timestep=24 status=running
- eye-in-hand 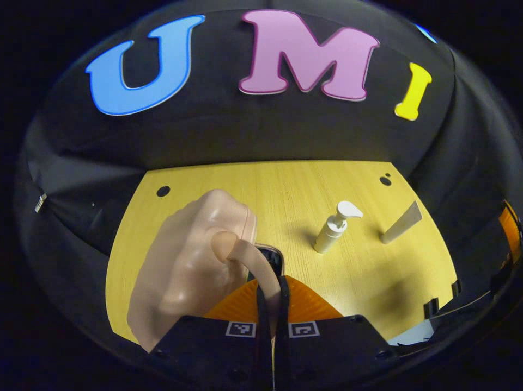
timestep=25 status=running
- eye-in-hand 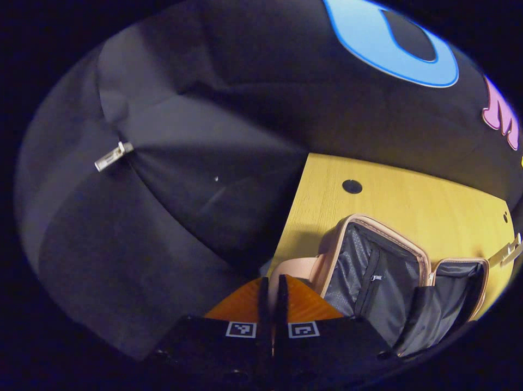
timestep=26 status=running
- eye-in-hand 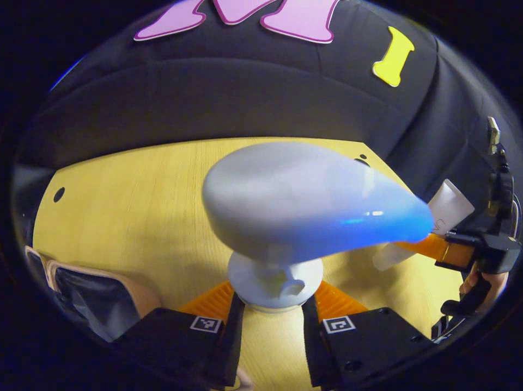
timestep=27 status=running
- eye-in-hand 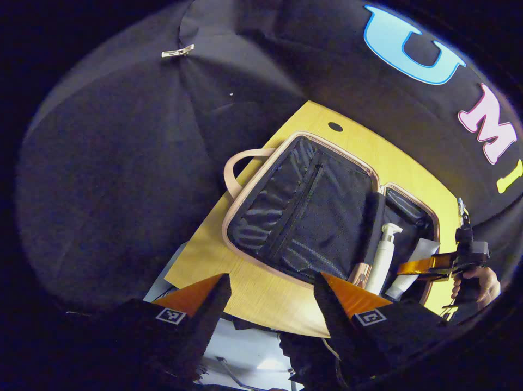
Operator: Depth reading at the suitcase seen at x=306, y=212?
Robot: 12.2 inches
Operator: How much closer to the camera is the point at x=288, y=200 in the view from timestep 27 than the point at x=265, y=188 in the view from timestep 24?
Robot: 9.8 inches
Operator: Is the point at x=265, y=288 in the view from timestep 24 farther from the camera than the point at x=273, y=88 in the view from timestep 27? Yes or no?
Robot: no
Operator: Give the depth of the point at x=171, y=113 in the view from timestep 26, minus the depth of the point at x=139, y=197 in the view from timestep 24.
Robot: -9.5 inches
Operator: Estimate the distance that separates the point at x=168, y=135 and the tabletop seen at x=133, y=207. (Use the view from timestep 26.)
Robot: 7.5 inches
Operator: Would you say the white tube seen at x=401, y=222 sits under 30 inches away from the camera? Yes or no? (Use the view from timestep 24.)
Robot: yes
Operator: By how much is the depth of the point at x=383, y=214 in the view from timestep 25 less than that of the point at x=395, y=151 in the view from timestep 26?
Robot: 10.9 inches
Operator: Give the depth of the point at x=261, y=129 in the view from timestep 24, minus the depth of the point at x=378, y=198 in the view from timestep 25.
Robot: 5.4 inches
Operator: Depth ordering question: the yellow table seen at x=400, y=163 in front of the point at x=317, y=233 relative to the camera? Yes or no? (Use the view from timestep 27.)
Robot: no
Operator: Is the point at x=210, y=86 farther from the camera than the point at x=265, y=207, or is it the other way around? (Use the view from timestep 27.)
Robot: the point at x=210, y=86
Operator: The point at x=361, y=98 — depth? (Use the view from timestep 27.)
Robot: 16.1 inches
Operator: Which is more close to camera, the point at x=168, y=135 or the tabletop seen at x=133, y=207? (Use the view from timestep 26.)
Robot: the tabletop seen at x=133, y=207
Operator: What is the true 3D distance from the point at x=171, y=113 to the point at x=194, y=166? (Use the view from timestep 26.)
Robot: 5.6 inches
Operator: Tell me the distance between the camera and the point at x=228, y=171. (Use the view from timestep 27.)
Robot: 12.3 inches
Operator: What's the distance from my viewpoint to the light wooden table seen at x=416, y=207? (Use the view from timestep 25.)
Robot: 12.5 inches
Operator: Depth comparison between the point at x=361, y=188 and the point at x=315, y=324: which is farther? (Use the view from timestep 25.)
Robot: the point at x=361, y=188
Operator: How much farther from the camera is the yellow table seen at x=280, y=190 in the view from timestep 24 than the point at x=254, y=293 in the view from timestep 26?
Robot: 18.7 inches
